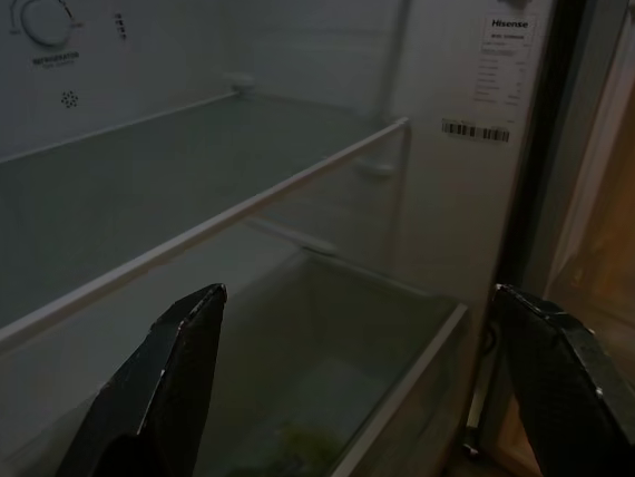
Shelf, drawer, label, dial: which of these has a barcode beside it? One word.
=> Label
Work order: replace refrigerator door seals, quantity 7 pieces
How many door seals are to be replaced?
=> 7 pieces
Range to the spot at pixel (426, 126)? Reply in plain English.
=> Roughly 48.5 centimeters.
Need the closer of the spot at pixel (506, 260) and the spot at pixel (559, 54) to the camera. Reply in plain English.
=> The spot at pixel (559, 54) is in front.
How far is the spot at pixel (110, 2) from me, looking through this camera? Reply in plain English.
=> Roughly 47.3 centimeters.
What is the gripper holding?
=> Nothing, it's empty
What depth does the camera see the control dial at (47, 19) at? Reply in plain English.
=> 42.8 centimeters from the camera.
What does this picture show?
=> A dim view inside an open, mostly empty fridge, with a glass shelf above a clear drawer and a robot gripper's two dark fingers in front.
